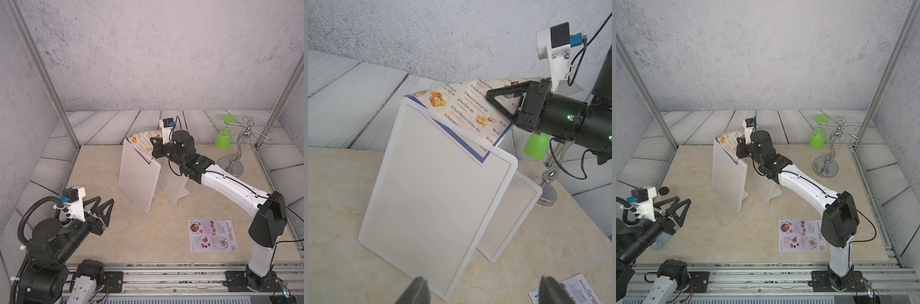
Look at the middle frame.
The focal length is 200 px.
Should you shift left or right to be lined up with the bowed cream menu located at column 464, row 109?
left
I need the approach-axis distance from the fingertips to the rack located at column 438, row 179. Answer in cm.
23.8 centimeters
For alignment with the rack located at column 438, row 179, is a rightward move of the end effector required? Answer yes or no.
no
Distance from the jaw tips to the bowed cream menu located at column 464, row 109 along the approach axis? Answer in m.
0.269 meters
